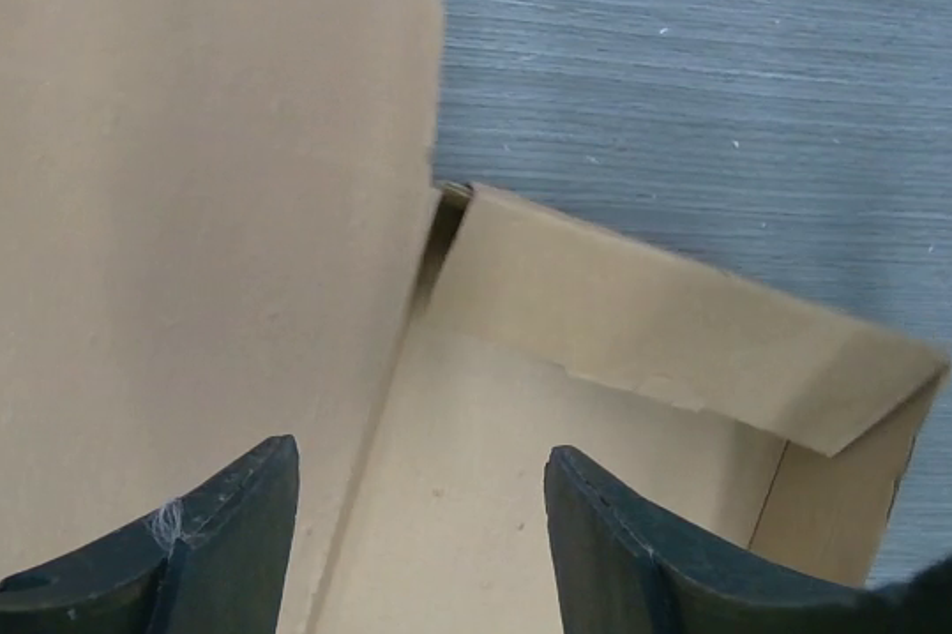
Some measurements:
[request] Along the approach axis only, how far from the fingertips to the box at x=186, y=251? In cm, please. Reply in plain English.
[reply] About 11.7 centimetres along the axis.
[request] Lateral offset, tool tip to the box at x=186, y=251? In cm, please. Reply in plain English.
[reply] Just about 8.8 centimetres to the left.
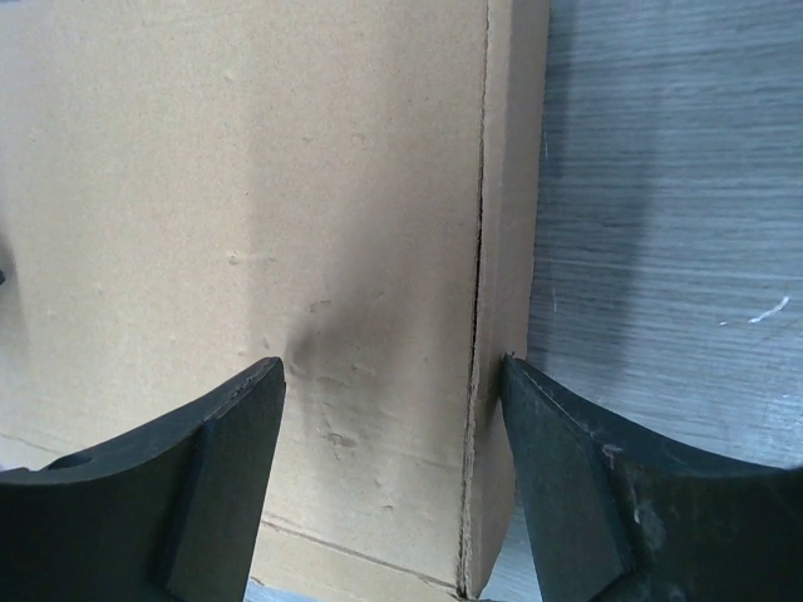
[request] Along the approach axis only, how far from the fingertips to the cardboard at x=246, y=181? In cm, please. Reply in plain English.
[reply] About 4.5 centimetres along the axis.
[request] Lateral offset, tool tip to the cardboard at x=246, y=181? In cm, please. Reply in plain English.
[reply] Just about 4.4 centimetres to the left.
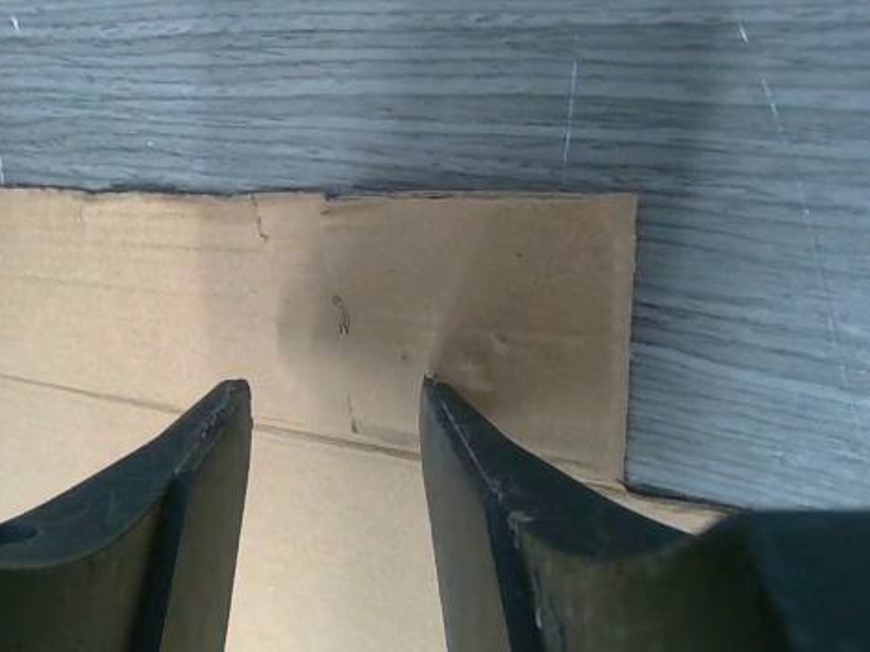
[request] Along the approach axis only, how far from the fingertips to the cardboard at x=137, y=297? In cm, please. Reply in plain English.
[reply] About 3.7 centimetres along the axis.
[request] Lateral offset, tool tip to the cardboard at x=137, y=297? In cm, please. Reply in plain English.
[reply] Just about 4.9 centimetres to the left.
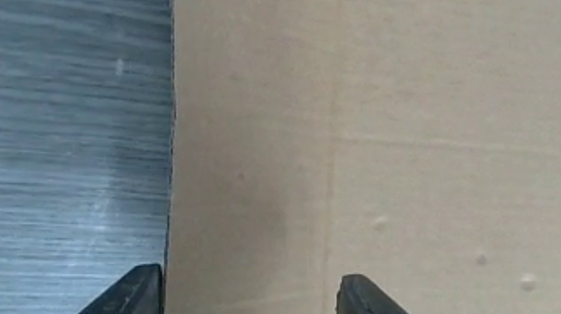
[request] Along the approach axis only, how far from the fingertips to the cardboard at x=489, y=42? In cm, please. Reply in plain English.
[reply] About 7.0 centimetres along the axis.
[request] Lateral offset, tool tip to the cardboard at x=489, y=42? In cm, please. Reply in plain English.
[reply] Just about 6.7 centimetres to the right.
